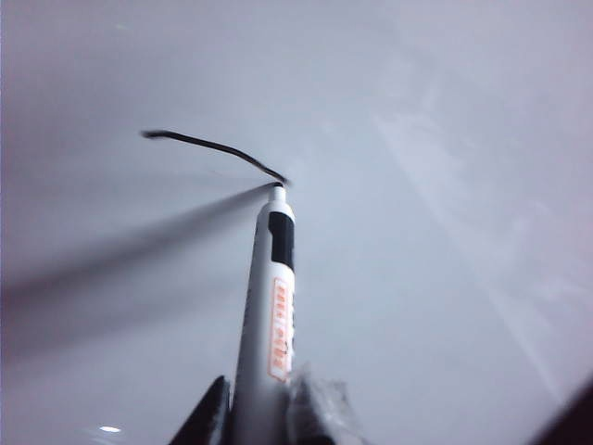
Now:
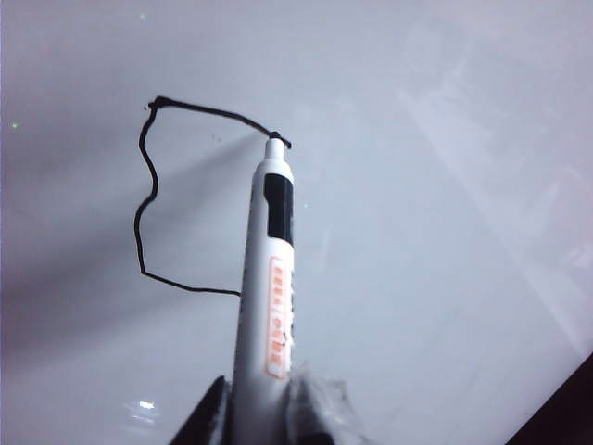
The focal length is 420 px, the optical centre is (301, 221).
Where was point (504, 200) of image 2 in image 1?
[493, 247]
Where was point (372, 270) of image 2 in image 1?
[361, 308]
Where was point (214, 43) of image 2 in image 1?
[220, 75]
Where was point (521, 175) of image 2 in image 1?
[510, 225]
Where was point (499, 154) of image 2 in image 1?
[492, 203]
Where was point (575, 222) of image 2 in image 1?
[559, 272]
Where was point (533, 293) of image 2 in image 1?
[515, 338]
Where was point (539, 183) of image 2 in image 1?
[527, 233]
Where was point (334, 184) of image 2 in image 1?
[330, 221]
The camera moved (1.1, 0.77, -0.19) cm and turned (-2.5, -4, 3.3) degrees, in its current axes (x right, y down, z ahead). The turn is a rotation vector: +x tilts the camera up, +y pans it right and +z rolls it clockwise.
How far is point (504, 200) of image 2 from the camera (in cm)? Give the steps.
In image 1: (493, 247)
Lens distortion: small
Without the rotation = (493, 247) rotated by (2.5, 4, -3.3) degrees = (530, 217)
Shift in x = 530 - 504 = 26 px
Pixels from centre = 530 - 301 = 229 px
Depth = (focal length * move right - pixels from centre * move ahead) / shift = (420 * 1.1 - 229 * (-0.19)) / 26 = (462 - (-43.51)) / 26 = 505.51 / 26 = 19.4 cm
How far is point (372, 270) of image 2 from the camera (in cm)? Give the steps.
In image 1: (361, 308)
Lens distortion: small
Without the rotation = (361, 308) rotated by (2.5, 4, -3.3) degrees = (395, 286)
Shift in x = 395 - 372 = 23 px
Pixels from centre = 395 - 301 = 94 px
Depth = (focal length * move right - pixels from centre * move ahead) / shift = (420 * 1.1 - 94 * (-0.19)) / 23 = (462 - (-17.86)) / 23 = 479.86 / 23 = 20.9 cm
